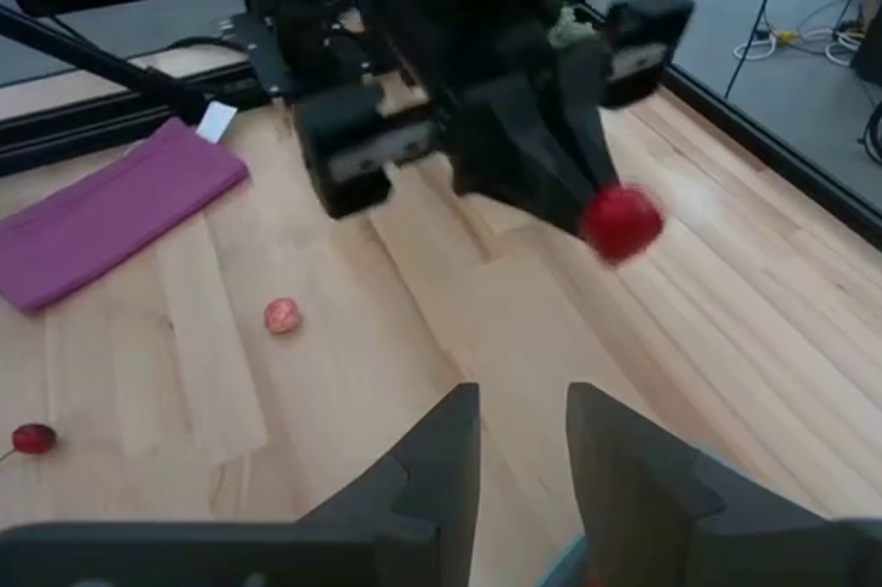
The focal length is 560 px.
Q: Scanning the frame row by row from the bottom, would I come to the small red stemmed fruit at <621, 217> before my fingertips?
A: no
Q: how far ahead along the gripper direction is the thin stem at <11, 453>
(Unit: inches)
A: 8.8 in
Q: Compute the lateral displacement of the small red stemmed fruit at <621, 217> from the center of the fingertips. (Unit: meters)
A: right by 0.043 m
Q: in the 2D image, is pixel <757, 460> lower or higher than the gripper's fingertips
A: lower
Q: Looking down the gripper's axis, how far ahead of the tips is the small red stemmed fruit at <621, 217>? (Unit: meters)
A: 0.114 m
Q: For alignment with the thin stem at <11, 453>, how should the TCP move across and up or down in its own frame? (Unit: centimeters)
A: left by 33.5 cm / down by 17.3 cm
